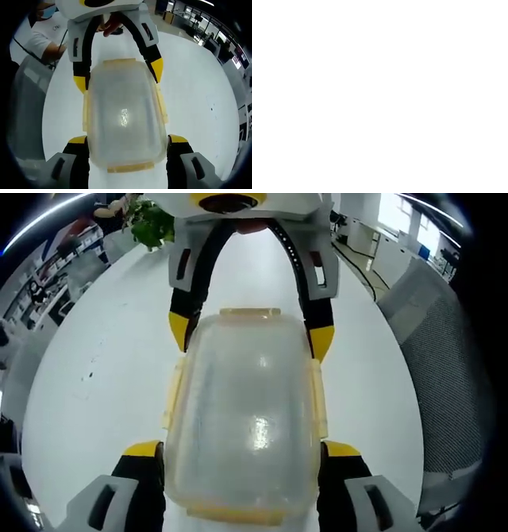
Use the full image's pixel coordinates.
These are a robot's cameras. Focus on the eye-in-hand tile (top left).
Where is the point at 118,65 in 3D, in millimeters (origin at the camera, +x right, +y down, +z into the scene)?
(-19, -69, 177)

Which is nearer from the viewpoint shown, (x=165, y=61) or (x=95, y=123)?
(x=95, y=123)

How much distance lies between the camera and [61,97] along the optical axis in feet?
0.63

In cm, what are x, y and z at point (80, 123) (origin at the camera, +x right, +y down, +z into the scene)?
(-10.8, 6.3, 16.7)

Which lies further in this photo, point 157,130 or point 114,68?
point 114,68

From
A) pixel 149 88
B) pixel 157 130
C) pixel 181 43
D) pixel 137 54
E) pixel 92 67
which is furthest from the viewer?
pixel 181 43

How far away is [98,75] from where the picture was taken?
17.2cm

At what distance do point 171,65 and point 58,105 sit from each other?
1.247ft

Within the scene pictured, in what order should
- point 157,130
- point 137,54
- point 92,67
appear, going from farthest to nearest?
point 137,54 → point 92,67 → point 157,130

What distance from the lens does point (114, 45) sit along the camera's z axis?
27.8cm

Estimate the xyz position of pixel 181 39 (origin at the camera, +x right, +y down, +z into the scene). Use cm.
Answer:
(35.8, -37.6, 36.4)

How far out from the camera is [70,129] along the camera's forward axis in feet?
0.52

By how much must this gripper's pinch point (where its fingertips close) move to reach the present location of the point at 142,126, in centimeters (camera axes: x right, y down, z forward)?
(1.6, -0.5, 0.7)

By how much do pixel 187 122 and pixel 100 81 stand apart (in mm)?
235

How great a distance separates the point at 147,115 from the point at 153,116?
12 mm

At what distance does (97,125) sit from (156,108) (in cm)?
11.1

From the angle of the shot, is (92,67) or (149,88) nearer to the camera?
(149,88)

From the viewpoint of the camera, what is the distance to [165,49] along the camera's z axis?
11.19 inches

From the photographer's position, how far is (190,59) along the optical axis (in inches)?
10.88

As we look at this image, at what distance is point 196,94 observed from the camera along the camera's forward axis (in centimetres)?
20.5

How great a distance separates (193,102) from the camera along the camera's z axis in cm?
19.3

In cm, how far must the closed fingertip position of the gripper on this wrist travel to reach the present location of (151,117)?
4.0

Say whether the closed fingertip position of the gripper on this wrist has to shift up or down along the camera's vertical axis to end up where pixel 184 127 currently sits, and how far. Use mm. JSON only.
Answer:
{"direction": "down", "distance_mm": 21}

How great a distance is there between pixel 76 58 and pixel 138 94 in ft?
0.41

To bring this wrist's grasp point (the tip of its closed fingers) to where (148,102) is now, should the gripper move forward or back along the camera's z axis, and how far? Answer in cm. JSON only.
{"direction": "forward", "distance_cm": 2.5}

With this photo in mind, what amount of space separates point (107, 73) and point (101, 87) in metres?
0.03

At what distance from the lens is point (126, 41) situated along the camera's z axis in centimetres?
29.3
